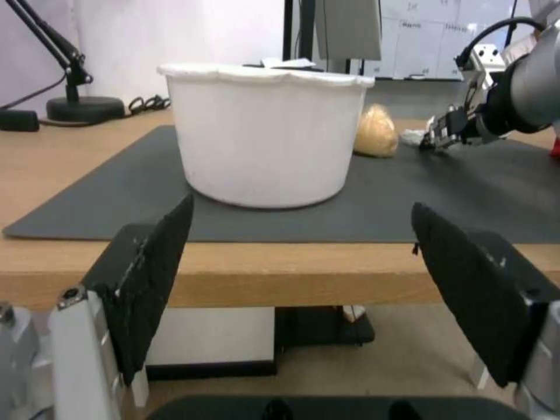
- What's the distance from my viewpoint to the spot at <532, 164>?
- Estimated at 488 millimeters.
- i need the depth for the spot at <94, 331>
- 67 millimeters, roughly.
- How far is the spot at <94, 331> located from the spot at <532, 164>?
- Best guess: 646 millimeters.
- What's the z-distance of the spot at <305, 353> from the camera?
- 1216 millimeters from the camera.
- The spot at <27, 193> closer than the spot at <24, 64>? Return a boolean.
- True
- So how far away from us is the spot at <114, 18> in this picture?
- It's about 735 millimeters away.
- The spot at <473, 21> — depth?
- About 2696 millimeters.
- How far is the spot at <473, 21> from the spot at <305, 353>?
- Roughly 2936 millimeters in a straight line.
